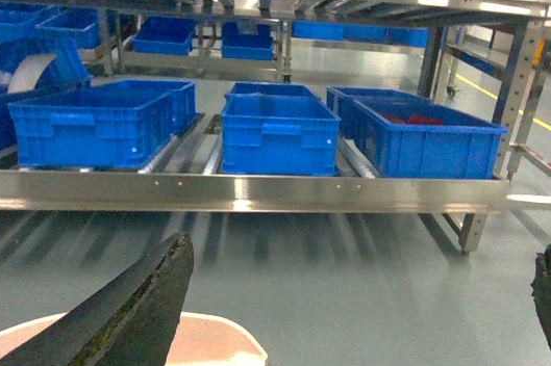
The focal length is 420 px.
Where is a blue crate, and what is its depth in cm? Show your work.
Location: (275, 134)
Edges: (222, 133), (336, 136)
Apparent size = √((336 − 222)² + (136 − 133)²) = 114 px
Real size ≈ 31.2 cm
Depth = focal length × real size ÷ apparent size = 420 × 31.2 ÷ 114 = 114.9 cm
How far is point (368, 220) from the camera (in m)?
1.699
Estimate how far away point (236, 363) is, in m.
0.250
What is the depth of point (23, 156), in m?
1.126
